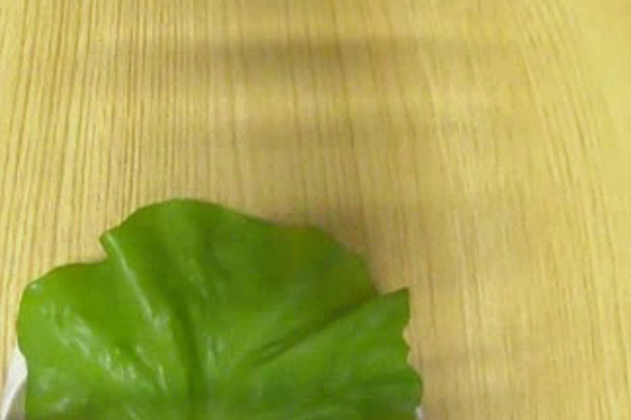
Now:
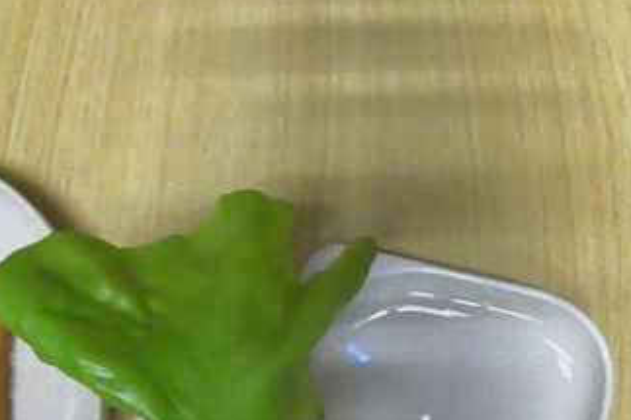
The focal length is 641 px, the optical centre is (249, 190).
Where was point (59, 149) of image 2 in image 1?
out of view
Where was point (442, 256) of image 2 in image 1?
hidden
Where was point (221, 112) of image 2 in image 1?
out of view
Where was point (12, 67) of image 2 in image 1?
out of view
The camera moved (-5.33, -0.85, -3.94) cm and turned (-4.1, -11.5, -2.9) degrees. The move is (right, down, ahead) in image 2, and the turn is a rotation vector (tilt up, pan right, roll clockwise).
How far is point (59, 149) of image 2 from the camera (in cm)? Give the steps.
In image 1: out of view, so can't triangulate
Depth ~ 29.5 cm
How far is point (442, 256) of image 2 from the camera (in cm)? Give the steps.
In image 1: hidden, so can't triangulate
Depth ~ 25.5 cm
